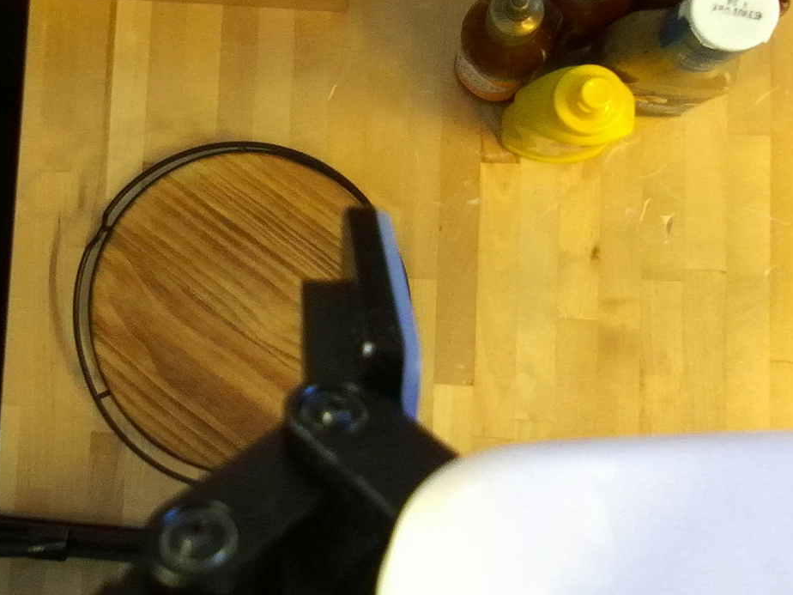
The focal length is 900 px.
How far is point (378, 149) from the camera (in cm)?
66.8
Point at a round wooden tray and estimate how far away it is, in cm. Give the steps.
Pixel: (220, 231)
Opposite edges: (138, 452), (260, 143)
Span in pixels = √((260 - 138)² + (452 - 143)²) = 332 px
Physical span ≈ 24.0 cm
Distance = focal length · physical span / span in pixels = 900 · 24.0 / 332 = 65.1 cm
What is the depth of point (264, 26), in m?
0.69
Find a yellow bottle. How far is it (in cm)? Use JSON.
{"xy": [570, 115], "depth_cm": 51.7}
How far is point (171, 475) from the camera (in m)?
0.65
